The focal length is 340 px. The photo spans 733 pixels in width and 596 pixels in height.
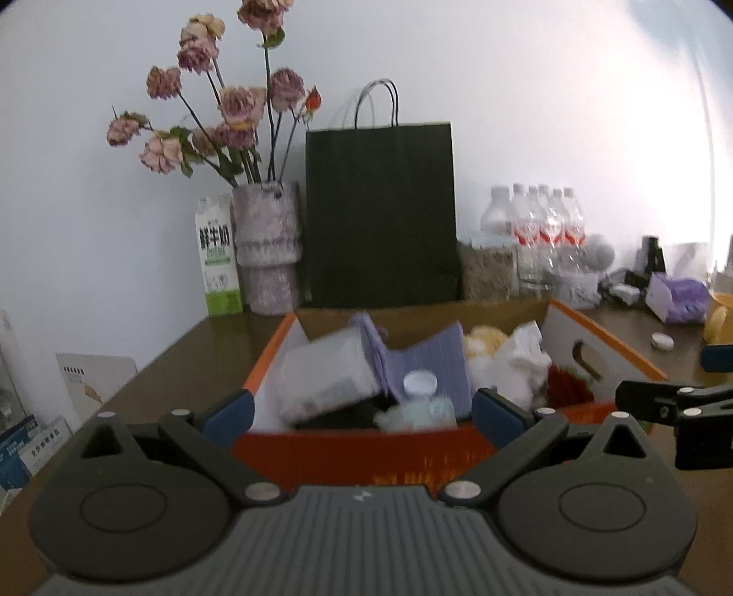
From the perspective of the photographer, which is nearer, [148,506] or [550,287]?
[148,506]

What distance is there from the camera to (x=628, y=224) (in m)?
0.64

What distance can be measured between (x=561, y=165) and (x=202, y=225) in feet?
2.47

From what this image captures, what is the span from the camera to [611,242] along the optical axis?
0.65 m

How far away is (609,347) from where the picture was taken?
0.27m

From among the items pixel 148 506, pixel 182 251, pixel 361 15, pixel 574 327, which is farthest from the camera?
pixel 182 251

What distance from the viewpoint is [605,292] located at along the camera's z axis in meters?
0.60

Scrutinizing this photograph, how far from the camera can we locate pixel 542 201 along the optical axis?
61.8 centimetres

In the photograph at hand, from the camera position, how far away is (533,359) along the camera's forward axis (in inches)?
11.20

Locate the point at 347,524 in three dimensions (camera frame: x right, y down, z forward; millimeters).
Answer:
(-3, 36, 49)

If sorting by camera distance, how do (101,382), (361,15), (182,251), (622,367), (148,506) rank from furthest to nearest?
(101,382) → (182,251) → (361,15) → (622,367) → (148,506)

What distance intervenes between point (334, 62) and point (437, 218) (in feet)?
1.31

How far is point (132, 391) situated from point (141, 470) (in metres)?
0.41

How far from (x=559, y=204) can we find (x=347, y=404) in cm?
62.8

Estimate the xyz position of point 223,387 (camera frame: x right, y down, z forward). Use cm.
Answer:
(-16.8, 9.7, 37.9)

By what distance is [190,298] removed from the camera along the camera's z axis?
740 millimetres

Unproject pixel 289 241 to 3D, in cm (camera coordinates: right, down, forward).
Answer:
(-13.1, -11.4, 58.8)

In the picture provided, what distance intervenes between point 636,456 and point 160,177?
87.5 centimetres

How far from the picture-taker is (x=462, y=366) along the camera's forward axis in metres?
0.29

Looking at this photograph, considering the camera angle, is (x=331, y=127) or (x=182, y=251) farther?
(x=182, y=251)

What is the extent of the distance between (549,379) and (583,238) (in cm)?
48.4

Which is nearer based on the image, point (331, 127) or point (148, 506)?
point (148, 506)

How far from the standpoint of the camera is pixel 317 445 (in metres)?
0.19
